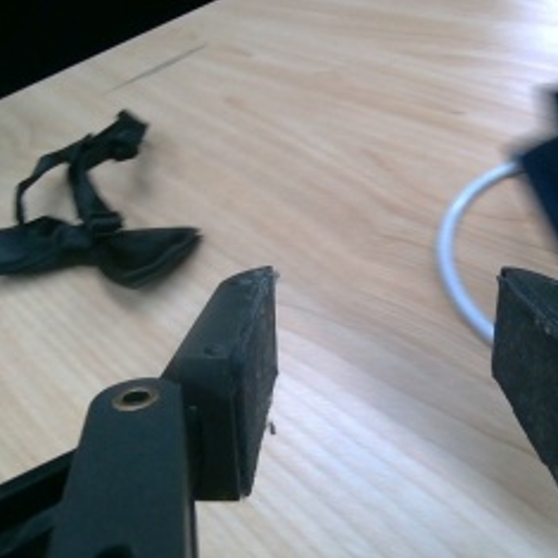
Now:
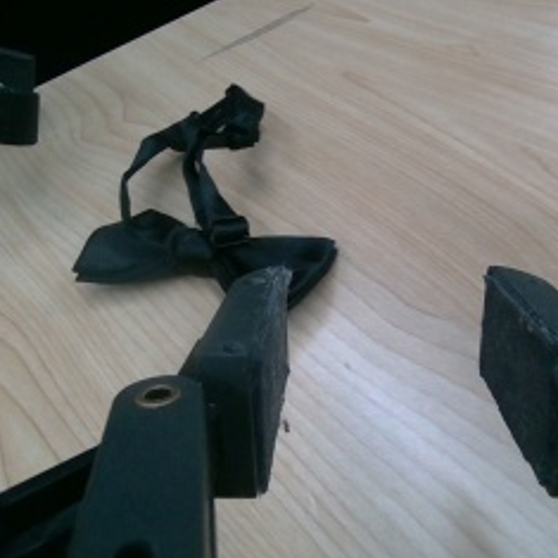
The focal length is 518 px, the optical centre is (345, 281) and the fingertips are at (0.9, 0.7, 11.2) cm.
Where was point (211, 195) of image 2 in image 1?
[90, 196]
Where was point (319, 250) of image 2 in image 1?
[182, 237]
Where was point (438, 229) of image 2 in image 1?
[286, 215]
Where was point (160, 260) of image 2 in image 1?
[47, 251]
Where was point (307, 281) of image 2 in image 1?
[166, 260]
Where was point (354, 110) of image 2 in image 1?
[231, 127]
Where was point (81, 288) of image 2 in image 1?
out of view
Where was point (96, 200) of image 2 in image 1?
out of view
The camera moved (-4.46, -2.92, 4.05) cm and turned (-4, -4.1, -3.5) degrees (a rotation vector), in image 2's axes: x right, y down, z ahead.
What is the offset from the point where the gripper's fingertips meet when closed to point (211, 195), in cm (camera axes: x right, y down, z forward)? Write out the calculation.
Same point in image 1: (90, 196)
Lens distortion: small
With the camera's turn undone = (90, 196) rotated by (4, 4.1, 3.5) degrees = (138, 148)
Shift in x = 138 - 211 = -73 px
Pixels from centre = 138 - 345 = -207 px
Depth = (focal length · move right - pixels from centre · move ahead) / shift = (518 · (-4.46) - (-207) · 4.05) / (-73) = (-2310.28 - (-838.35)) / (-73) = -1471.93 / (-73) = 20.2 cm
Right of the camera = (x - centre x) · depth / focal length = (211 - 345) · 20.2 / 518 = -5.2 cm
Down from the camera = (y - centre y) · depth / focal length = (195 - 281) · 20.2 / 518 = -3.4 cm
Offset = (right, down, depth) - fingertips = (-5.2, -3.4, 20.2) - (0.9, 0.7, 11.2) = (-6.1, -4.1, 9.0) cm
Between the fingers? no
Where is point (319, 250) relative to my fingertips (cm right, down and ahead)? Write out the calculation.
Same point in image 1: (182, 237)
Lens distortion: small
With the camera's turn undone = (182, 237) rotated by (4, 4.1, 3.5) degrees = (225, 193)
Shift in x = 225 - 319 = -94 px
Pixels from centre = 225 - 345 = -120 px
Depth = (focal length · move right - pixels from centre · move ahead) / shift = (518 · (-4.46) - (-120) · 4.05) / (-94) = (-2310.28 - (-486)) / (-94) = -1824.28 / (-94) = 19.4 cm
Right of the camera = (x - centre x) · depth / focal length = (319 - 345) · 19.4 / 518 = -1.0 cm
Down from the camera = (y - centre y) · depth / focal length = (250 - 281) · 19.4 / 518 = -1.2 cm
Offset = (right, down, depth) - fingertips = (-1.0, -1.2, 19.4) - (0.9, 0.7, 11.2) = (-1.9, -1.9, 8.2) cm
Between the fingers? no
